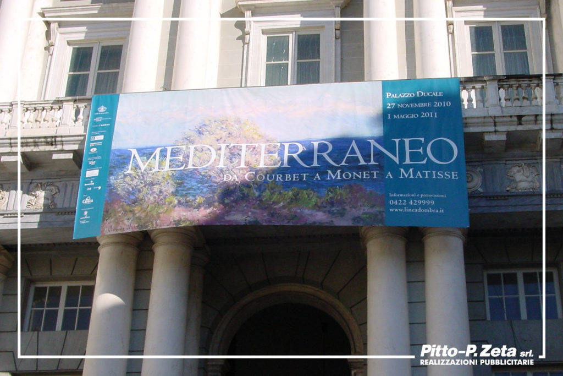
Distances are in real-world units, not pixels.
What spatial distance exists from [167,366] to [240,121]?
499 cm

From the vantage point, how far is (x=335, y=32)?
18.7 metres

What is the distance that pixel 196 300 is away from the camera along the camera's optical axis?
54.4ft

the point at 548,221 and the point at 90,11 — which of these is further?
the point at 90,11

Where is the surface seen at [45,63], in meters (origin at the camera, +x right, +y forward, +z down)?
(-6.01, 19.81, -3.17)

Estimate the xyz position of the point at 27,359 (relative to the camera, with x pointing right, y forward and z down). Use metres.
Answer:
(-5.68, 17.41, 3.84)

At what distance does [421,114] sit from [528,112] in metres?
2.22

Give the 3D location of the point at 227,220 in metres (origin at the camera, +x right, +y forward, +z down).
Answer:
(-1.02, 14.73, 0.62)

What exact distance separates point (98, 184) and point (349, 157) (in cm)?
502

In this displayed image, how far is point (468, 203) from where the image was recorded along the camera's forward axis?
48.3 ft

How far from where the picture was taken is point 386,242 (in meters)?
14.8

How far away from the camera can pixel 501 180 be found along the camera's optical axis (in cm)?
1573

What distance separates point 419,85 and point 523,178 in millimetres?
2845

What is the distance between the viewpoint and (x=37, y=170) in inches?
680

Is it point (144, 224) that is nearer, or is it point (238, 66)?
point (144, 224)

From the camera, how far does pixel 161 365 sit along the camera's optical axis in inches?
571

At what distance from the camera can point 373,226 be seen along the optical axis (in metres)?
15.0

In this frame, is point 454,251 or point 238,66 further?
point 238,66

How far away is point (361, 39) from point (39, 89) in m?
8.09

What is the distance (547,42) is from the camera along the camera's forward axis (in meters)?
18.0

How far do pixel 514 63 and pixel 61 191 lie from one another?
1074 cm
